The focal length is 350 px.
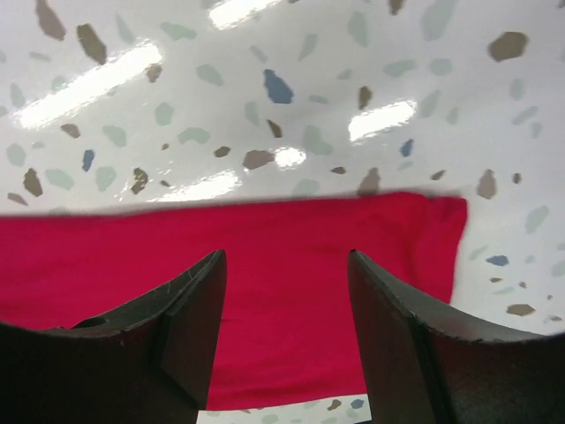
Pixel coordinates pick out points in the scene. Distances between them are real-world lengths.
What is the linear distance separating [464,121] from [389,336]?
0.160 m

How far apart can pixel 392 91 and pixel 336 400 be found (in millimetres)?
285

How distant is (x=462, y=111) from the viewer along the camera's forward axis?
197mm

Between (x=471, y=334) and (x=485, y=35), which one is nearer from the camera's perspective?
(x=471, y=334)

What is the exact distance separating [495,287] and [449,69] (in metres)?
0.166

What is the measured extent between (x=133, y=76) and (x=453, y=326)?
201 mm

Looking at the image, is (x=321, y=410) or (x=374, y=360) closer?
(x=374, y=360)

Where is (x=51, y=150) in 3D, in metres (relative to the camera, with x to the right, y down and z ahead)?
(-0.151, -0.043, 0.218)

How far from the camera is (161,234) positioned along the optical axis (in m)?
0.245

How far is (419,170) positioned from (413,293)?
138 mm

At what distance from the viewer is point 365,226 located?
23.5 centimetres

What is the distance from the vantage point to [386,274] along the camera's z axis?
0.370 ft

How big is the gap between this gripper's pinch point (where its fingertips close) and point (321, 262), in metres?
0.105

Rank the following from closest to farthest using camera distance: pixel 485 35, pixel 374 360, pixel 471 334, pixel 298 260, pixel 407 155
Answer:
pixel 471 334 < pixel 374 360 < pixel 485 35 < pixel 407 155 < pixel 298 260

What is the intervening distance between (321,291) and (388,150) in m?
0.116

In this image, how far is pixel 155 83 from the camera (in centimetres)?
19.6

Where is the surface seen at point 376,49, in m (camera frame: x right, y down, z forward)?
(0.046, -0.089, 0.183)

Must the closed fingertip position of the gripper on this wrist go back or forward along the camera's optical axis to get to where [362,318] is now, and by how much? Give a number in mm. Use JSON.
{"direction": "back", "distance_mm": 28}

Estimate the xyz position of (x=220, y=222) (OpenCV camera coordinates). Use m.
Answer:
(-0.048, 0.003, 0.240)

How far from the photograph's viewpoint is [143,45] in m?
0.186

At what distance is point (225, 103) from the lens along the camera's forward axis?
0.200 meters

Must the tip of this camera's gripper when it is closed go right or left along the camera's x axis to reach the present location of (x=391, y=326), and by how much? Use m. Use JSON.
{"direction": "right", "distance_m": 0.027}

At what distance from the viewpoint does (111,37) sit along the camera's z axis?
0.185m

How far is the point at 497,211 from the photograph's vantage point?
0.745 ft

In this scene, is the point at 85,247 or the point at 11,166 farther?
the point at 85,247

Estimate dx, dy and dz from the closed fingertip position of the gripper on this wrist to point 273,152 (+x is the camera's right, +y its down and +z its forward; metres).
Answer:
(-0.009, -0.058, 0.064)

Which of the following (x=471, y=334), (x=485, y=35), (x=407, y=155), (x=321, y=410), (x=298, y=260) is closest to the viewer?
(x=471, y=334)
